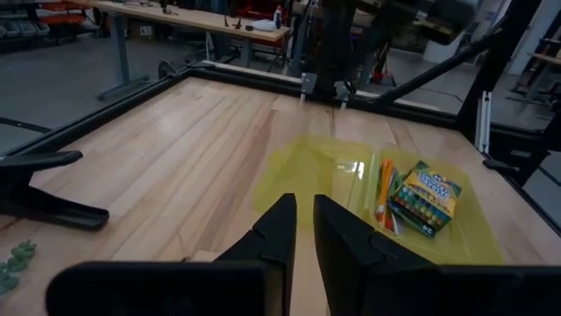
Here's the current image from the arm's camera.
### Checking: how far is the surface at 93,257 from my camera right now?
26.7 centimetres

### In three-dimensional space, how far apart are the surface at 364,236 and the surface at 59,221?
33.8 centimetres

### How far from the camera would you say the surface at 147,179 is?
37.5 centimetres

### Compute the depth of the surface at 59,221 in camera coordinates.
29.2 centimetres

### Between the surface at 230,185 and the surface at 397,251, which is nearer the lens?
the surface at 397,251

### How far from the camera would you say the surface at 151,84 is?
63.5 centimetres

